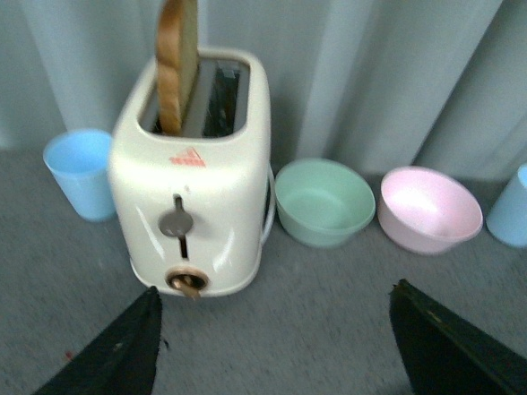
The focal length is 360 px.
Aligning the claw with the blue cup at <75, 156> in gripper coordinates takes 203mm left and 75mm down.
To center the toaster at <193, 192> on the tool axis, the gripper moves 42mm left and 42mm down.
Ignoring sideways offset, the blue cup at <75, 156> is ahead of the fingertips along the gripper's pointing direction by 326mm.
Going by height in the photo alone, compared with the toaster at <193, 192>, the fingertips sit lower.
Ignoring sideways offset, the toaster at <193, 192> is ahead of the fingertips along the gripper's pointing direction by 156mm.
